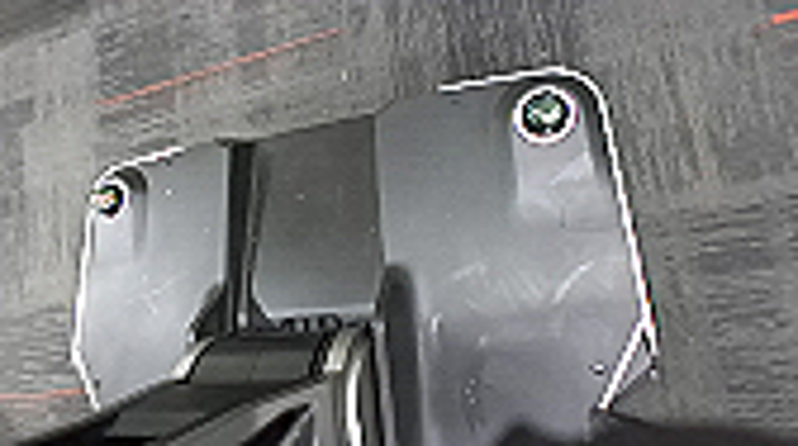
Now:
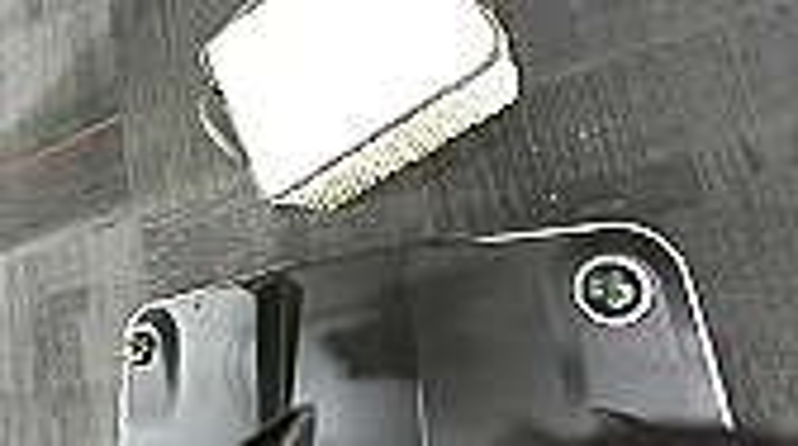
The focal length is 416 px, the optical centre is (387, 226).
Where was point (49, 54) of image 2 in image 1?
out of view
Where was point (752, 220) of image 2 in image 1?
[661, 129]
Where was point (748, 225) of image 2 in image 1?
[657, 133]
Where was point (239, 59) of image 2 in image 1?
out of view
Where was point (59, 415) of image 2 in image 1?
out of view
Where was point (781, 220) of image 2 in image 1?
[682, 129]
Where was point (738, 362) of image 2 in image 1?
[643, 247]
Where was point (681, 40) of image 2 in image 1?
out of view
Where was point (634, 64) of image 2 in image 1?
out of view
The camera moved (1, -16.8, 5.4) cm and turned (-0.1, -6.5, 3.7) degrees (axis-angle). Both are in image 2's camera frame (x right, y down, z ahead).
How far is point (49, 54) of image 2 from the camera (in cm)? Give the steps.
Same point in image 1: out of view, so can't triangulate
Depth by eye ≈ 110.8 cm
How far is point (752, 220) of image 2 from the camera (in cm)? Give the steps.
Same point in image 1: (661, 129)
Lens distortion: small
With the camera's turn undone = (661, 129) rotated by (0.1, 6.5, -3.7) degrees = (727, 99)
Parallax in y = 99 - 220 = -121 px
Pixels from centre = 99 - 226 = -127 px
Depth = (focal length × move down - pixels from centre × move ahead) / parallax = (416 × (-16.8) - (-127) × 5.4) / (-121) = (-6988.8 - (-685.8)) / (-121) = -6303 / (-121) = 52.1 cm
